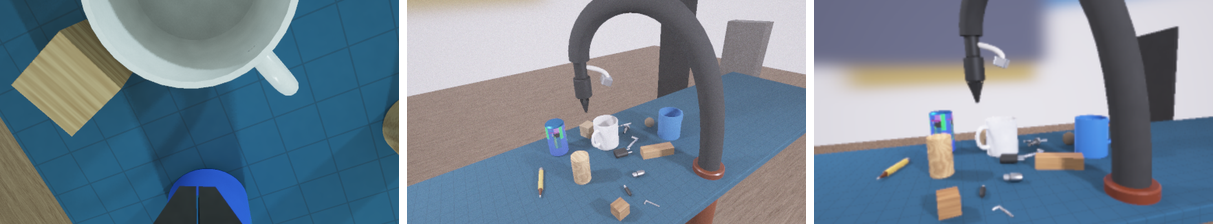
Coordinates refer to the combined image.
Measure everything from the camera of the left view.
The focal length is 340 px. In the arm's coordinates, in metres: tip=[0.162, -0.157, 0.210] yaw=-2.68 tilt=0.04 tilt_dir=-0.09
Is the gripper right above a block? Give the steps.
Block: at (72, 77)
Where the gripper would land: (202, 71)
Offset right in the picture ~ -0.076 m
Offset up in the picture ~ 0.008 m
Picture right, in the arm's axes = (cos(yaw), sin(yaw)) = (cos(-2.68), sin(-2.68)) = (-0.895, -0.445)
Picture up, in the arm's axes = (-sin(yaw), cos(yaw)) = (0.445, -0.895)
Move = offset right * picture right + offset up * picture up = -0.076 * (-0.895, -0.445) + 0.008 * (0.445, -0.895) = (0.072, 0.027) m
New position = tip + move = (0.162, -0.157) + (0.072, 0.027) = (0.234, -0.130) m
Distance to move = sqrt(0.072**2 + 0.027**2) = 0.077 m
Lined up (within 0.02 m)? 0.077 >= 0.02, so no
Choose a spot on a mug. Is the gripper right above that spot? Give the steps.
Mug: at (194, 26)
Where the gripper would land: (202, 71)
Offset right in the picture ~ -0.006 m
Offset up in the picture ~ 0.033 m
Picture right, in the arm's axes = (cos(yaw), sin(yaw)) = (cos(-2.68), sin(-2.68)) = (-0.895, -0.445)
Picture up, in the arm's axes = (-sin(yaw), cos(yaw)) = (0.445, -0.895)
Move = offset right * picture right + offset up * picture up = -0.006 * (-0.895, -0.445) + 0.033 * (0.445, -0.895) = (0.020, -0.027) m
New position = tip + move = (0.162, -0.157) + (0.020, -0.027) = (0.182, -0.184) m
Distance to move = sqrt(0.020**2 + (-0.027)**2) = 0.034 m
Lined up (within 0.02 m)? 0.034 >= 0.02, so no
